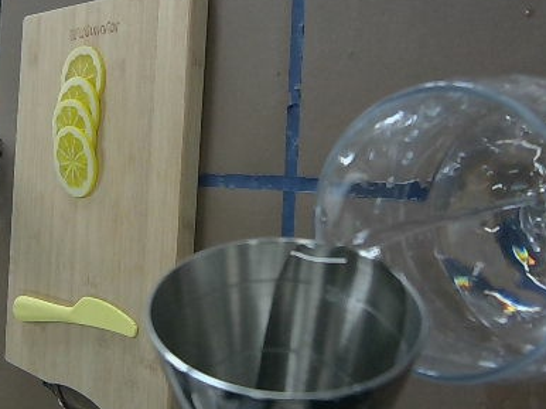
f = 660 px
How far off is the point at <126, 136> from whoever took this picture? Roughly is fine. 504 millimetres.
Give me the range from the camera to the point at <142, 79>. Roughly is fine. 493 millimetres.
camera to the point at <27, 327> distance pls
Roughly is fine. 595 millimetres.
What distance separates the point at <410, 38> from the camera? Roughly is fine. 365 millimetres.
